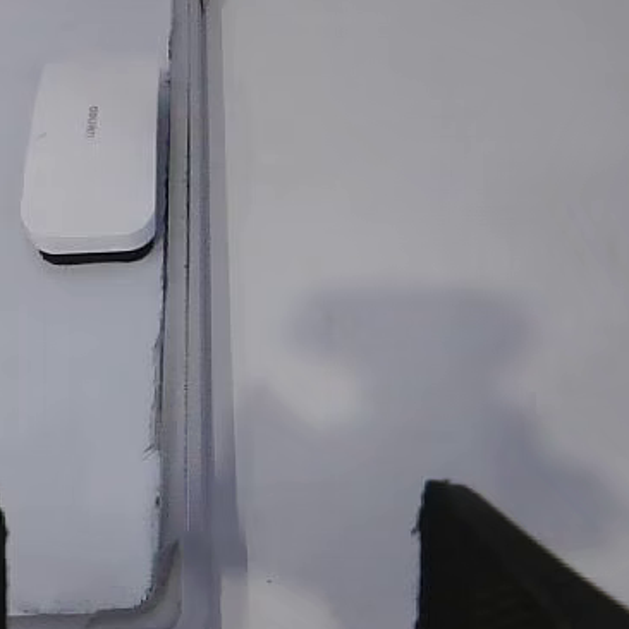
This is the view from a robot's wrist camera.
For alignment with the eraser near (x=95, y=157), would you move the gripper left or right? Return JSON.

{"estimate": "left"}

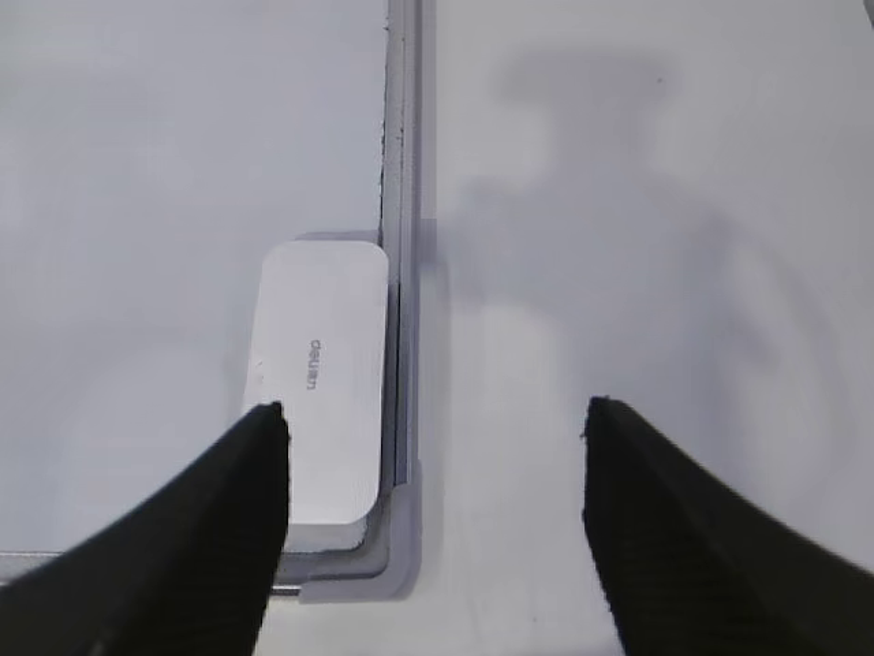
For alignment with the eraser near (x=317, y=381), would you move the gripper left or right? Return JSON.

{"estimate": "left"}

